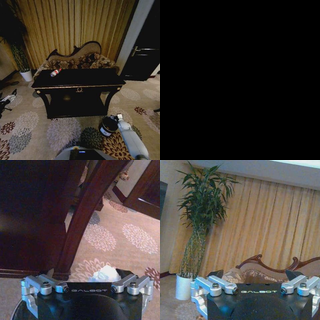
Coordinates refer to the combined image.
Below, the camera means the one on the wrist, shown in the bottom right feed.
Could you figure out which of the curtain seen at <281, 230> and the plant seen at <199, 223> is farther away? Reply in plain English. That's the curtain.
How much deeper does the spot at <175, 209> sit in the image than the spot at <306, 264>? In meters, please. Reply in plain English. Looks like 0.65 m.
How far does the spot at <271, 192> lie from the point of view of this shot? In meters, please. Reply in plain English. Roughly 2.64 m.
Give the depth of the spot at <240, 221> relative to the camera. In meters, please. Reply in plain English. The camera is 2.70 m from the spot at <240, 221>.
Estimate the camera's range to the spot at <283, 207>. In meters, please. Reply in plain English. About 2.59 m from the camera.
